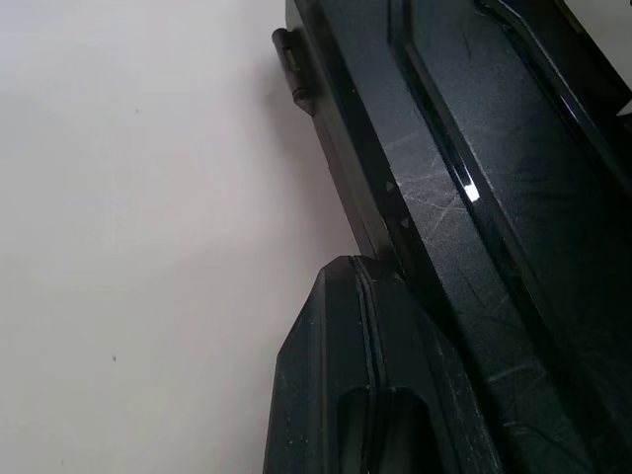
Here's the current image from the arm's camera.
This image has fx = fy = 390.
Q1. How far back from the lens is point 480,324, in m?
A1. 0.073 meters

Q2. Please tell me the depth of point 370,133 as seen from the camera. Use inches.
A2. 3.6 inches

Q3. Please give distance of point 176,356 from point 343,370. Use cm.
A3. 5.9 centimeters

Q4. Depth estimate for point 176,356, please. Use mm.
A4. 101 millimeters

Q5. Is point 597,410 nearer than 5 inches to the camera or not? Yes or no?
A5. yes

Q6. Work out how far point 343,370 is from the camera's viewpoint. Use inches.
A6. 2.3 inches

